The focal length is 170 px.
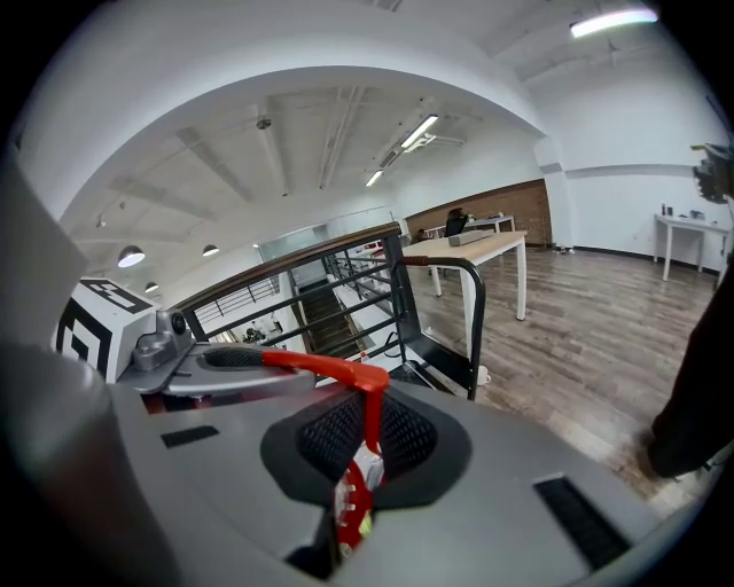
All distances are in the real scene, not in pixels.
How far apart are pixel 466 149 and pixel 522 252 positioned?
407.0cm

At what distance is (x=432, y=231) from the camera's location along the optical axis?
5.00m

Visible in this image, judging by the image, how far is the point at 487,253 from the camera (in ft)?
2.80

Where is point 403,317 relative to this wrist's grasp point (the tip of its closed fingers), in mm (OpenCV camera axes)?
(232, 78, 1043)

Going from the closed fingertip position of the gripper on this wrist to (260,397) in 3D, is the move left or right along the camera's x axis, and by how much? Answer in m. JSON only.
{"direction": "left", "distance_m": 0.063}

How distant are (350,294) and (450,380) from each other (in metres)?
2.64

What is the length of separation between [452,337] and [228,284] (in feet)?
5.31

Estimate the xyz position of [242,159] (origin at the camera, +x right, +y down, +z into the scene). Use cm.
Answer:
(-289.9, -314.8, 280.8)

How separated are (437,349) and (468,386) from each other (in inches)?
6.88

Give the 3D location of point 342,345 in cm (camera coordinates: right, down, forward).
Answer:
(-16.6, 29.4, 103.1)

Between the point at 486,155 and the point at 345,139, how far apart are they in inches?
128.11

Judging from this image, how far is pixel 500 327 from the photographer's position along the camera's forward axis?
1257 mm

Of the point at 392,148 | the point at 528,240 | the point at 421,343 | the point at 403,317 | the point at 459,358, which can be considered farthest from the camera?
the point at 392,148

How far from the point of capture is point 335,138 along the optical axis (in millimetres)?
2962

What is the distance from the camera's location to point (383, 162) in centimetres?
390.7

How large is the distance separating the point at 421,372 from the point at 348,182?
687.0 cm

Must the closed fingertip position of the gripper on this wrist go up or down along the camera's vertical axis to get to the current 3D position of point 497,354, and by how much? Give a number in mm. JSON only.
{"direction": "down", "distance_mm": 350}

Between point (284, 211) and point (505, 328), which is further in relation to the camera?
point (284, 211)

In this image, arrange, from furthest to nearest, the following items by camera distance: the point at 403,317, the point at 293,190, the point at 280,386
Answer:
the point at 293,190
the point at 403,317
the point at 280,386

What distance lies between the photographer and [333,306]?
19.302ft

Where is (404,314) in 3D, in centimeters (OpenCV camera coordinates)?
(23.3, 11.5, 114.7)

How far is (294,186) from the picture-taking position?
497.6cm

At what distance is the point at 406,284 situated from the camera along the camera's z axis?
1094 mm

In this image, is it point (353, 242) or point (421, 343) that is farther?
point (353, 242)

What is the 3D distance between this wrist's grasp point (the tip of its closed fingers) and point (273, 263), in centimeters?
87.6

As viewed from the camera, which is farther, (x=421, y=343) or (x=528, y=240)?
(x=528, y=240)

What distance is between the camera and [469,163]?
10.740 ft
